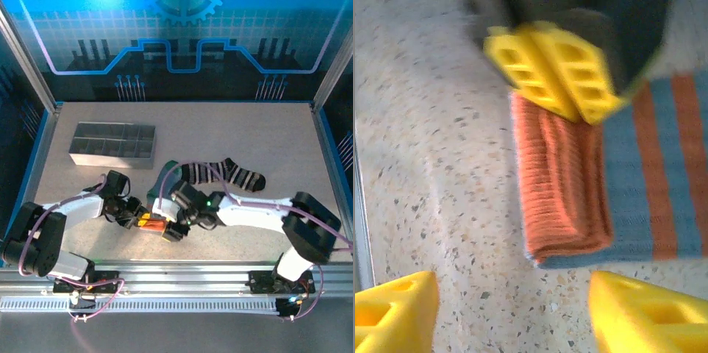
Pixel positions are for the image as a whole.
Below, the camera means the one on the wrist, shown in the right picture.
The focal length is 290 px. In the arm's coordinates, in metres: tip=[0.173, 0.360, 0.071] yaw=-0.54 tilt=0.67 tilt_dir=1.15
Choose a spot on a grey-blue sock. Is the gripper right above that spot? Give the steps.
Grey-blue sock: at (684, 169)
Going straight down, the gripper lands at: (523, 268)
Error right in the picture ~ 0.080 m
Error up in the picture ~ 0.048 m
Picture right, in the arm's axes = (cos(yaw), sin(yaw)) = (cos(-0.54), sin(-0.54)) = (0.858, -0.514)
Picture up, in the arm's axes = (-sin(yaw), cos(yaw)) = (0.514, 0.858)
Move = error right * picture right + error up * picture up = 0.080 * (0.858, -0.514) + 0.048 * (0.514, 0.858) = (0.093, 0.000) m
Goal = tip + move = (0.173, 0.360) + (0.093, 0.000) = (0.266, 0.360) m
Length of the move = sqrt(0.093**2 + 0.000**2) = 0.093 m
Lined up (within 0.02 m)? 0.093 >= 0.02, so no
